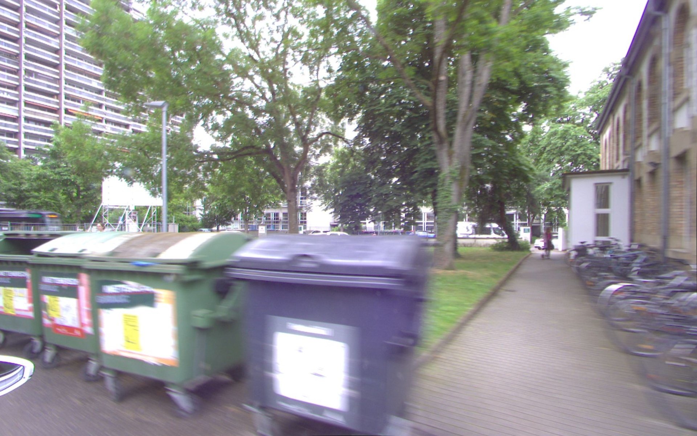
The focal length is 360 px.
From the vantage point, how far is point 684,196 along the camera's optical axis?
9114 millimetres

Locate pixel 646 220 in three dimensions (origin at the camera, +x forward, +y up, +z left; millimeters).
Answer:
(12011, 141, -10026)

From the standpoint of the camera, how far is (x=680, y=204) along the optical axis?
912 centimetres

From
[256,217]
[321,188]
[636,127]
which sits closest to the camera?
[636,127]

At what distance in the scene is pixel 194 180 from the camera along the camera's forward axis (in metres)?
17.9

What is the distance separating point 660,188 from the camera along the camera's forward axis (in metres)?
10.1

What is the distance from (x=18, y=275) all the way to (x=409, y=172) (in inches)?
685

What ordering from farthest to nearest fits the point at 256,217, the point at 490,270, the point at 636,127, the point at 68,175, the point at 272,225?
the point at 272,225 → the point at 256,217 → the point at 68,175 → the point at 636,127 → the point at 490,270

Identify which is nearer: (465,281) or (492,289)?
(492,289)

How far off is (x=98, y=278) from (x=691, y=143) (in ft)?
37.2

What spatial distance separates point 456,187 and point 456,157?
2.80 feet

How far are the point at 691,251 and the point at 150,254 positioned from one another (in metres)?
10.7

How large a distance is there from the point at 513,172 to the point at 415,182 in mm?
5382

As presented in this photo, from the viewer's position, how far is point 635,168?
43.5 ft

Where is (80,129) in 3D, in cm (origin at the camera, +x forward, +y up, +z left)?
(1195, 306, 900)

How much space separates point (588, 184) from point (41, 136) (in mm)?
88265

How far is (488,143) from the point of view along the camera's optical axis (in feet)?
45.9

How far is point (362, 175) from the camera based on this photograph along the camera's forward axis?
18820mm

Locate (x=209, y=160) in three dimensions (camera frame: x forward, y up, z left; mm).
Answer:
(16509, 2848, 6476)

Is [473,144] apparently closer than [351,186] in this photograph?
Yes

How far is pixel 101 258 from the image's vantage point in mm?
3054

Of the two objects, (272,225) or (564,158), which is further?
(272,225)

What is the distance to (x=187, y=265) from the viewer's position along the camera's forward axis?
8.96ft
